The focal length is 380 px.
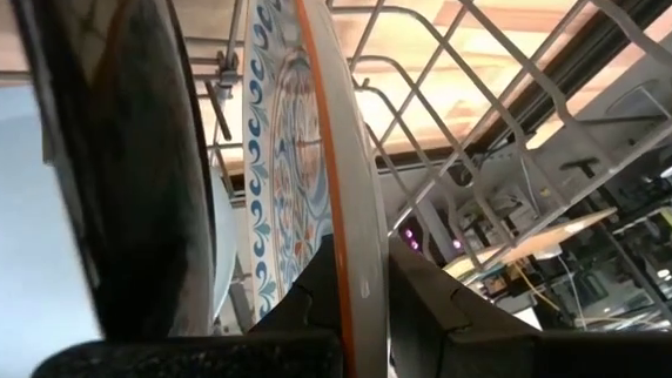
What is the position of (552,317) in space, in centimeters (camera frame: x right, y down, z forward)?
(198.0, 117.5, 345.8)

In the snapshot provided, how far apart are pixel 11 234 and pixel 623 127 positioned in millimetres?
4271

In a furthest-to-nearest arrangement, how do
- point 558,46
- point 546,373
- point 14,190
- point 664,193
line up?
point 664,193 → point 558,46 → point 14,190 → point 546,373

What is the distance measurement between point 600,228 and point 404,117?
3.847m

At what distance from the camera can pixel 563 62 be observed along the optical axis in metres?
0.426

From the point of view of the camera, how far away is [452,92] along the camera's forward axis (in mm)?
415

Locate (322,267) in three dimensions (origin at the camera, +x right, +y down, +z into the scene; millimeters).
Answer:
(-3, 17, 83)

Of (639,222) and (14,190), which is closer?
(14,190)

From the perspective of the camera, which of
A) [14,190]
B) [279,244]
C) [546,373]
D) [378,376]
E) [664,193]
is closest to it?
[546,373]

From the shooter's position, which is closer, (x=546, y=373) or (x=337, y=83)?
(x=546, y=373)

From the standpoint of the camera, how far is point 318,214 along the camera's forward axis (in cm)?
13.5

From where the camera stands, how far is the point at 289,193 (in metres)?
0.152

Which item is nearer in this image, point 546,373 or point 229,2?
point 546,373

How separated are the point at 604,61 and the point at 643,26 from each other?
4.8cm

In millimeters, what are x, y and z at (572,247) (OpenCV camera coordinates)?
(2221, 546, 3548)

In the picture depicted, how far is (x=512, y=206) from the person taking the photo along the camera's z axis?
376.1 cm

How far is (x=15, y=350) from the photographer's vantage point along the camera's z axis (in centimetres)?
22.2

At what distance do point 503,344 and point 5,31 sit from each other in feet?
0.857

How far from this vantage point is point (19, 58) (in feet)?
0.683

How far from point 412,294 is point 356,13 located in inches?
9.69

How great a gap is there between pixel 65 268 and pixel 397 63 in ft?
0.939

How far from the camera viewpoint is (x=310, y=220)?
0.461 feet

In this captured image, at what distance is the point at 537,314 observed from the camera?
3518 mm
